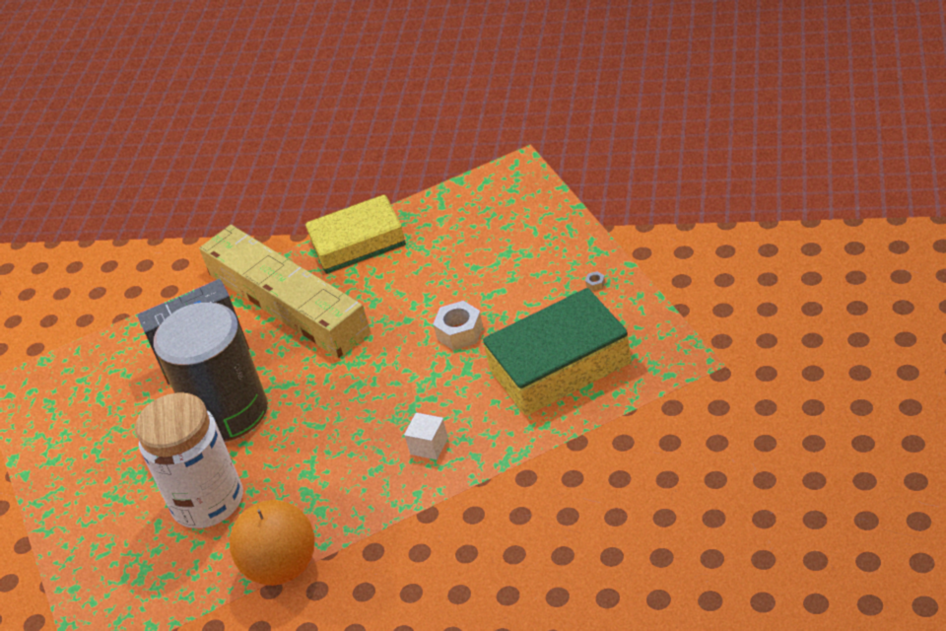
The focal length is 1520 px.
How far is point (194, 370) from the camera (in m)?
1.283
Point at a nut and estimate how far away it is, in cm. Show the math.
Position in the image: (455, 317)
Edge pixels: (435, 332), (481, 318)
Apparent span = √((481 - 435)² + (332 - 318)²) = 48 px
Physical span ≈ 4.4 cm
Distance = focal length × physical span / apparent span = 1520 × 4.4 / 48 = 139.3 cm
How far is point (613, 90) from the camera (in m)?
2.917
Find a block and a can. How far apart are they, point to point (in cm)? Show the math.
Block: pixel (426, 436), depth ≈ 128.3 cm
Can: pixel (213, 366), depth ≈ 128.6 cm
Gap in the image plane ≈ 19.0 cm
Depth gap = 128.6 - 128.3 = 0.3 cm
Distance = √(gap in the image plane² + depth gap²) = √(19.0² + 0.3²) = 19.0 cm
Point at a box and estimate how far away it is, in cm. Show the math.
Position in the image: (286, 291)
Edge pixels: (270, 313), (300, 266)
Apparent span = √((300 - 270)² + (313 - 266)²) = 56 px
Physical span ≈ 5.3 cm
Distance = focal length × physical span / apparent span = 1520 × 5.3 / 56 = 143.9 cm
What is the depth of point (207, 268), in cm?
151.3
